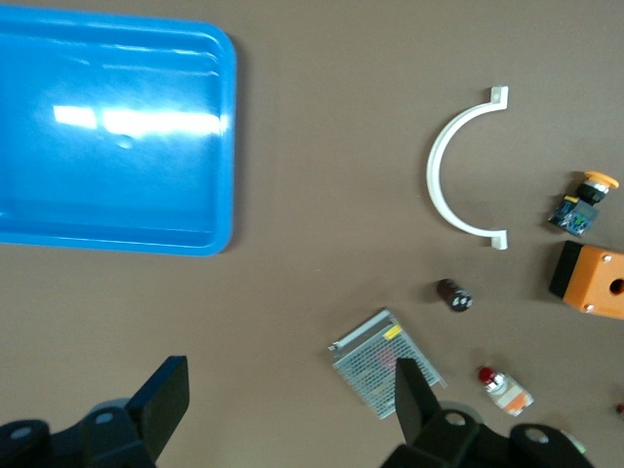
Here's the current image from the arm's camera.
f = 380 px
the depth at the point at (x=442, y=412)? Answer in a sentence. Its depth is about 0.111 meters.
What is the distance between the camera and the point at (x=423, y=115)? Answer in a sentence. It's 0.462 meters away.
I'd like the distance from the camera to the point at (x=171, y=291). Answer in a sentence. The point at (x=171, y=291) sits about 0.506 meters away.
Depth comparison between the point at (x=54, y=313) and the point at (x=405, y=35): which is farther? Tell me briefly. The point at (x=54, y=313), I'd say.
the depth at the point at (x=543, y=193)? Tell me briefly. 0.486 meters, roughly.
What's the range from the camera to the point at (x=460, y=262)? Answer in a sentence. The depth is 0.506 meters.
need distance the point at (x=171, y=291) to the point at (x=442, y=412)
Tell me briefly. Close to 0.458 meters.
